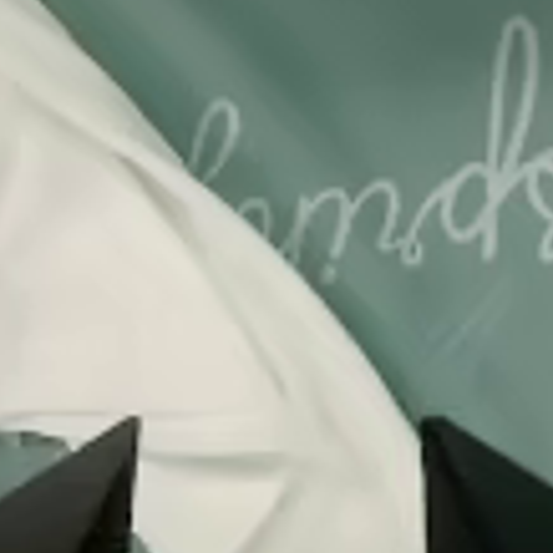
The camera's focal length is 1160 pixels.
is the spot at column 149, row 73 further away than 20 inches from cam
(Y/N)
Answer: N.
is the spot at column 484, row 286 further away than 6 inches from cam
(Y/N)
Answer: Y.
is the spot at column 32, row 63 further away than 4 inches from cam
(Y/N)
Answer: Y.
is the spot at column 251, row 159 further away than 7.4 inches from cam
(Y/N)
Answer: Y.
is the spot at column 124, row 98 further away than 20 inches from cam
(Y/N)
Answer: N.
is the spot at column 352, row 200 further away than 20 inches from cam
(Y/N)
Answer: N.
